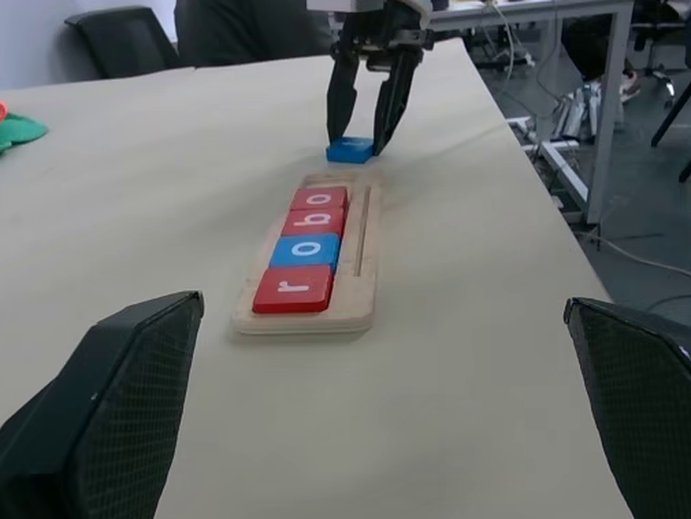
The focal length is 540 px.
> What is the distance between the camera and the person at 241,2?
Somewhere near 96.5 cm.
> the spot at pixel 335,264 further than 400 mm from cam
No
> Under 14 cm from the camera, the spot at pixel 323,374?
No
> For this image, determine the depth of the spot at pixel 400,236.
About 28.1 cm from the camera.
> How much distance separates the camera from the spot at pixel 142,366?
Its depth is about 7.2 cm.
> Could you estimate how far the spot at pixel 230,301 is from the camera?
24.6 cm.
